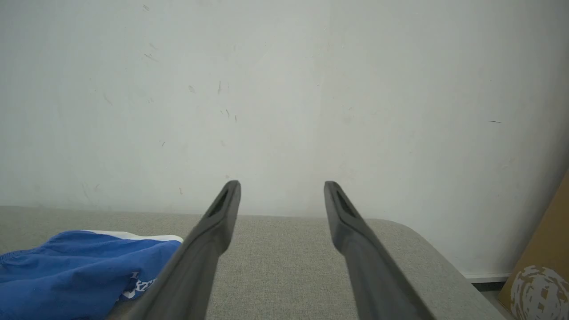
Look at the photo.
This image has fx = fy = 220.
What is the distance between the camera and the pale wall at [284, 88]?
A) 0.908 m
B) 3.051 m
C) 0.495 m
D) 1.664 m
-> C) 0.495 m
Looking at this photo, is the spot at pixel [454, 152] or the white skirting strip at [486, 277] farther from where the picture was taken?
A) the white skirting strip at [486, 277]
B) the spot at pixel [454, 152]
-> A) the white skirting strip at [486, 277]
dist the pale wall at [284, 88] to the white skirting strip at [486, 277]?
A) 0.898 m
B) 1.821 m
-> A) 0.898 m
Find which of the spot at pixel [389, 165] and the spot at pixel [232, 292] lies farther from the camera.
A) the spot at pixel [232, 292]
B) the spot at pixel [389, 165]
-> B) the spot at pixel [389, 165]
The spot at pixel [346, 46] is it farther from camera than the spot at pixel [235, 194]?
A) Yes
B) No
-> A) Yes
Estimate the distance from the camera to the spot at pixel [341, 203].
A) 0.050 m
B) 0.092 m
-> B) 0.092 m
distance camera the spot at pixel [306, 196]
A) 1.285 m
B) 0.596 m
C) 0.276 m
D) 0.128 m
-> B) 0.596 m
